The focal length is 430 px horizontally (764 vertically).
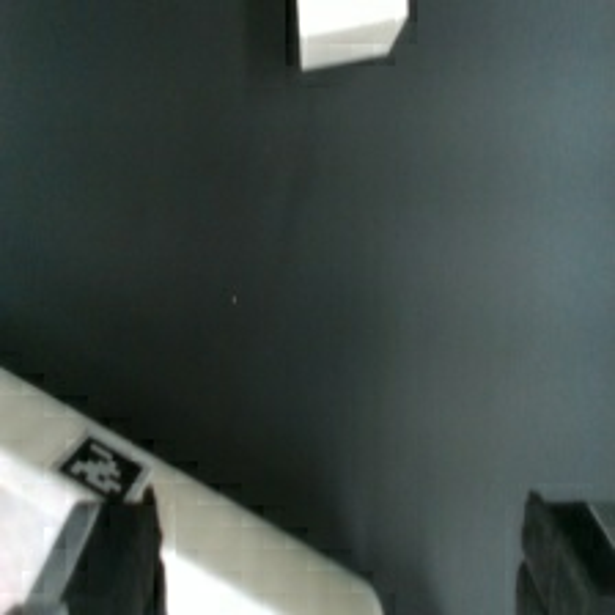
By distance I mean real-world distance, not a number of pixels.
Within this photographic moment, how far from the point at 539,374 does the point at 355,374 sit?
67 mm

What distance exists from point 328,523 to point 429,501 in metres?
0.038

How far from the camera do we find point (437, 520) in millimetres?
163

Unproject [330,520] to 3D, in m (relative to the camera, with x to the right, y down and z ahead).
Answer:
(0.007, 0.046, 0.162)

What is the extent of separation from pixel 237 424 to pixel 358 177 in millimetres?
67

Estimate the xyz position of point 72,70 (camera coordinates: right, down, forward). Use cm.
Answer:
(-8.2, -4.5, 15.0)

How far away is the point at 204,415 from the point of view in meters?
0.159

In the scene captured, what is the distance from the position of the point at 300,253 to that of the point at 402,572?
78mm

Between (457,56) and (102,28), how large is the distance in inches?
4.80

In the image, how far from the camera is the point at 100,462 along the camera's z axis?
144 mm

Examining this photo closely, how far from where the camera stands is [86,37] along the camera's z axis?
0.489 ft

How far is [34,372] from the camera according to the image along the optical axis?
15.7 cm

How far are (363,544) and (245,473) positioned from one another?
0.047 metres

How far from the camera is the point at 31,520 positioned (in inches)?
6.20

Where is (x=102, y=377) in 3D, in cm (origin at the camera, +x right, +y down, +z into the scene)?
(-7.6, 1.5, 15.8)

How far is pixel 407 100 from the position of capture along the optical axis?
0.497ft

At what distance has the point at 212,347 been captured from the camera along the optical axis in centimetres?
15.7

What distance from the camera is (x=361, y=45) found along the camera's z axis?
13.9 centimetres
